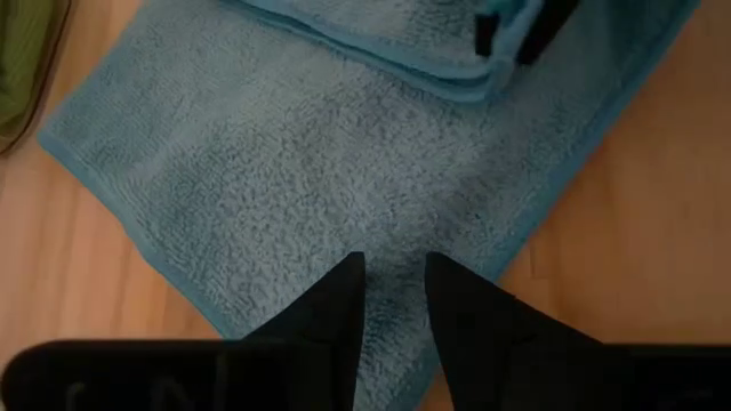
closer to viewer point 199,143 vs point 416,160: Point 416,160.
point 513,275 depth (from camera): 4.1 in.
point 430,375 z-depth: 4.1 in.
